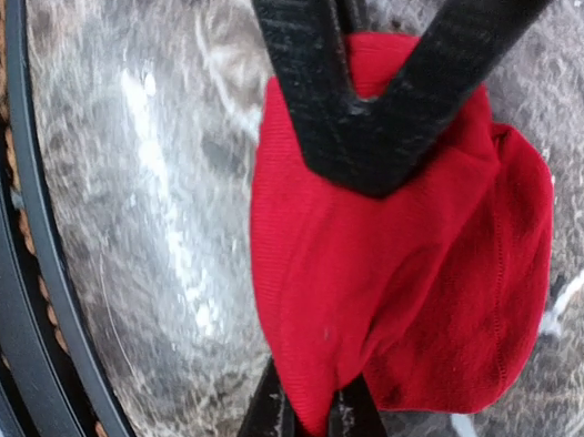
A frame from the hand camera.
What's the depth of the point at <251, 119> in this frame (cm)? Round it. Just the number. 10
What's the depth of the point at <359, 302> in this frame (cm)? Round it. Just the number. 6
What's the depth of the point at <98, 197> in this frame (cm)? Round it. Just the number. 10
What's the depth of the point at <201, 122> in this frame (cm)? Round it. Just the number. 10
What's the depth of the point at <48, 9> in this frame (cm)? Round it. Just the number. 10
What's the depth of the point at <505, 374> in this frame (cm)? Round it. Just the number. 9
